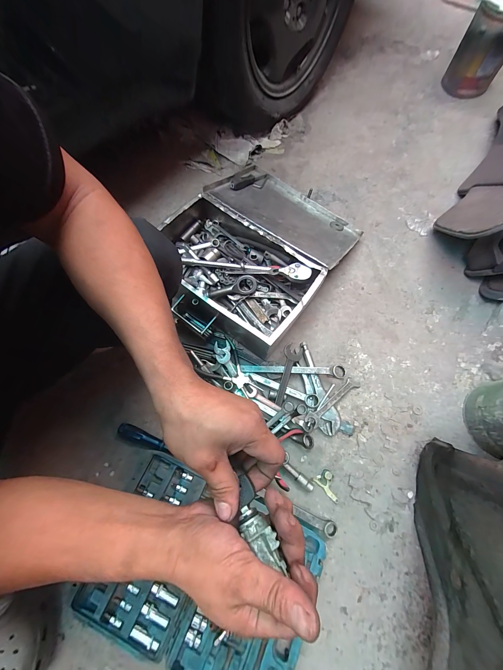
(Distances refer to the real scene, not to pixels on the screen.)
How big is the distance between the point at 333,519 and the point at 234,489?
41.6cm

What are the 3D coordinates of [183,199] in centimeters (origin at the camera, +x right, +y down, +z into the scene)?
(-22.3, -44.6, 84.9)

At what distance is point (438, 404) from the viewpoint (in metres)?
0.590

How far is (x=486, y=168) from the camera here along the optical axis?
788 mm

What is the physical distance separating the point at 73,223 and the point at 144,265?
0.072 meters

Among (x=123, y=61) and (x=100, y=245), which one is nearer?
(x=100, y=245)

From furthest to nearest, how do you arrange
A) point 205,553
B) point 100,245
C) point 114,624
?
point 114,624 > point 100,245 > point 205,553

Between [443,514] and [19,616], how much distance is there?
0.712m

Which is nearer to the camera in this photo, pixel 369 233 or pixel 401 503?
pixel 401 503

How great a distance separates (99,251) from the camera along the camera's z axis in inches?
9.85

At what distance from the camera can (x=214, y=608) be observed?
0.185 meters

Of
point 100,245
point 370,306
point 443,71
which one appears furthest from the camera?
point 443,71

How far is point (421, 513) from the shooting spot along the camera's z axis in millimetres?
482

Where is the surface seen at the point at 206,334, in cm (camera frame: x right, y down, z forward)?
(-11.0, -0.1, 62.3)

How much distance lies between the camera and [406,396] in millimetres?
600

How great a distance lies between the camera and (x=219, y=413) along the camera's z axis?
0.216 metres

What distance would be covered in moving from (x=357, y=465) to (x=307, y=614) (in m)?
0.441

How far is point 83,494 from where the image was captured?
0.256 m

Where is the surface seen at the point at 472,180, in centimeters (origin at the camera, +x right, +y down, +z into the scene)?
(68.4, -47.7, 79.6)

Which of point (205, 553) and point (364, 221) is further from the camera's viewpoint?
point (364, 221)

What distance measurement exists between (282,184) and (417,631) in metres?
1.094

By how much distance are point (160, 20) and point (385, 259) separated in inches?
35.72

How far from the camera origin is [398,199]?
0.836m
